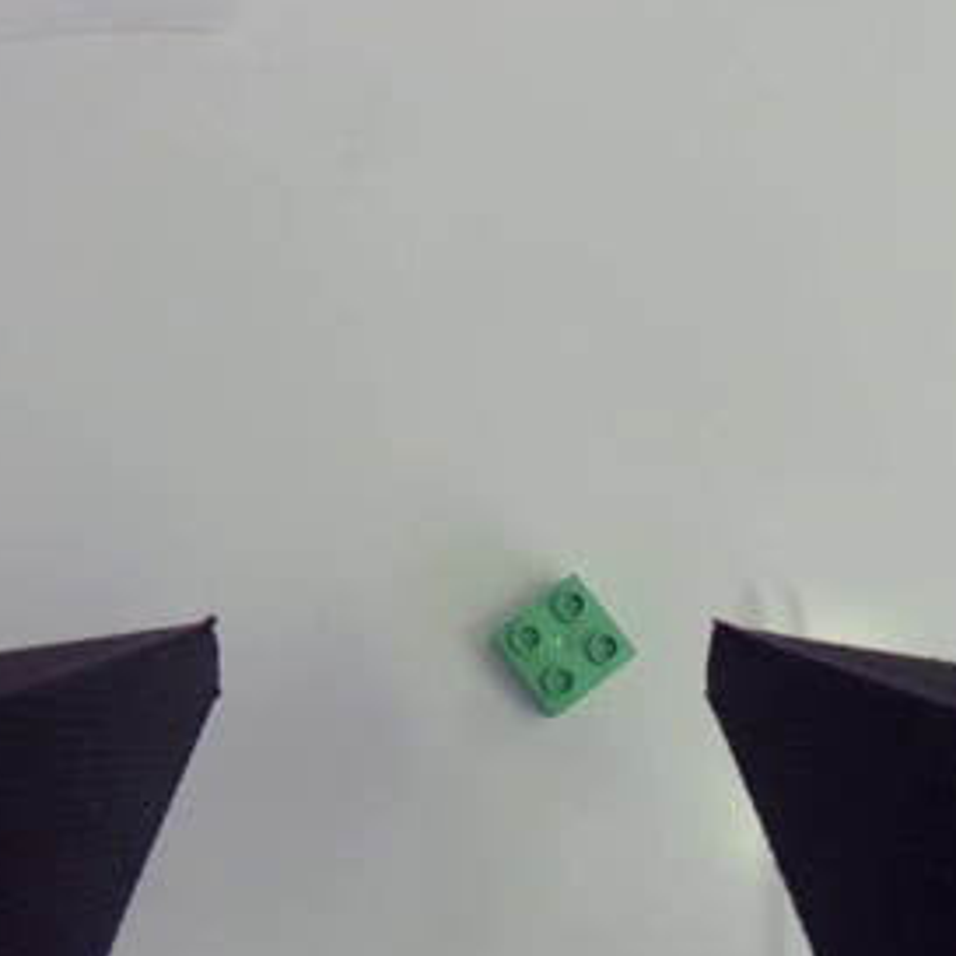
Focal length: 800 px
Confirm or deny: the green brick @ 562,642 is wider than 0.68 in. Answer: yes
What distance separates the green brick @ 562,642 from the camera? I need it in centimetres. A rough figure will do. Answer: approx. 23 cm
